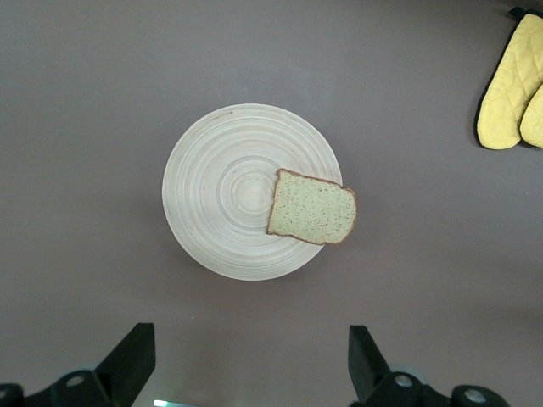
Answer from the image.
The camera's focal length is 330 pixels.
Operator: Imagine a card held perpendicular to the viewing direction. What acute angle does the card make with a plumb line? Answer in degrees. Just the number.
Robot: 79
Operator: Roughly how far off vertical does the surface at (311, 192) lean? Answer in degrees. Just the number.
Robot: 74
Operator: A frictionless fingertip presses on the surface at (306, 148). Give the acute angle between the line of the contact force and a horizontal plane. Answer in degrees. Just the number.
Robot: 69
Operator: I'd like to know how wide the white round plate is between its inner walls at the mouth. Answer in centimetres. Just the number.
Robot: 27.6
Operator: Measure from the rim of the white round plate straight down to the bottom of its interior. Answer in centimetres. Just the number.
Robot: 3.0
